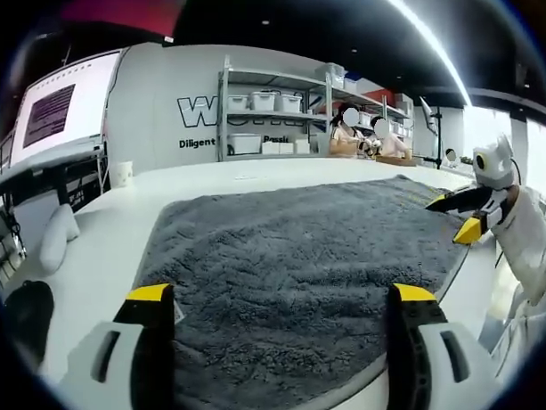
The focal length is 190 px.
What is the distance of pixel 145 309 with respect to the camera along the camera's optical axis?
0.07 meters

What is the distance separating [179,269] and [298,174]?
0.51 meters

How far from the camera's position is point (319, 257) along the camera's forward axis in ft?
0.51

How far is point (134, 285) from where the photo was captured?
10.8cm

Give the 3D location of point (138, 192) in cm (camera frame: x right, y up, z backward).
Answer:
(-36.2, 3.4, -41.2)

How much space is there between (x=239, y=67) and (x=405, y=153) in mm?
2729

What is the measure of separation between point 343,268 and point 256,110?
7.642 ft

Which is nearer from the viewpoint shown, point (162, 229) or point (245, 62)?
point (162, 229)

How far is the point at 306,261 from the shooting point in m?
0.15

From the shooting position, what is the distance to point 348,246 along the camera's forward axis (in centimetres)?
16.9

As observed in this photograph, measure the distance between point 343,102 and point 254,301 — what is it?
401.6 centimetres

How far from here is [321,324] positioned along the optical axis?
8.8 cm

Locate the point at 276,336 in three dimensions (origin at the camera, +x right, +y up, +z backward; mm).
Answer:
(1, -70, -82)

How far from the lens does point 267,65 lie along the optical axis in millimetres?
2495

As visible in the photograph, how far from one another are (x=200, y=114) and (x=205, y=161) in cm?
72.0

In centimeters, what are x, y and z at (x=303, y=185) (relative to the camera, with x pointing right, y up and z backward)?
(6.9, 4.4, -42.4)

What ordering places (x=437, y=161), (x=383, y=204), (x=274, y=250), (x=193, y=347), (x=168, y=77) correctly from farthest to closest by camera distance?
(x=168, y=77) > (x=437, y=161) > (x=383, y=204) > (x=274, y=250) > (x=193, y=347)

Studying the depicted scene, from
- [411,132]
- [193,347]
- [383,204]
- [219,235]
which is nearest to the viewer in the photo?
[193,347]

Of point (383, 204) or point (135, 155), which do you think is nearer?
point (383, 204)

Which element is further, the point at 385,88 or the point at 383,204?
the point at 385,88

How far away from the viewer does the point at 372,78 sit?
3375 mm

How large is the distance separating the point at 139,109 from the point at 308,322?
9.805 feet

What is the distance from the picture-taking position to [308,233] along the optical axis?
20.0 centimetres
